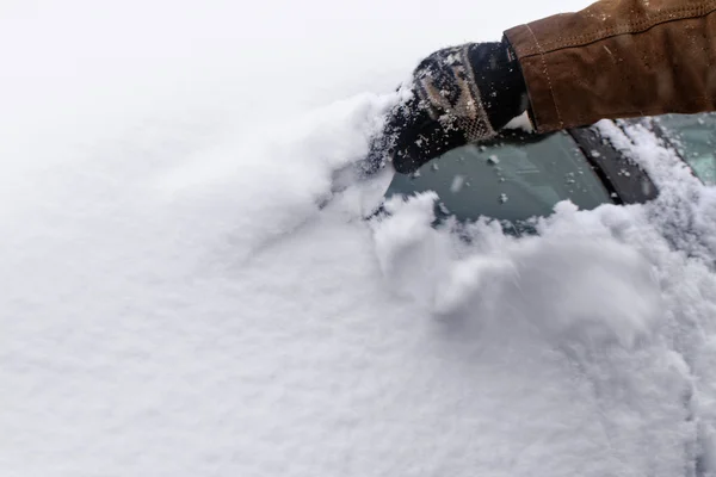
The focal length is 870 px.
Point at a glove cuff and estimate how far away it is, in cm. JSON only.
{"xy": [498, 81], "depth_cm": 100.8}
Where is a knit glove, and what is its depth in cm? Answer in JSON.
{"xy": [451, 104], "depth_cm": 102.4}
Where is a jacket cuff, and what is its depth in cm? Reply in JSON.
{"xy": [536, 79], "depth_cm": 99.9}
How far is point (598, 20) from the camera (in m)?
0.993
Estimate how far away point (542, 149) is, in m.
1.126
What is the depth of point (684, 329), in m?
1.047
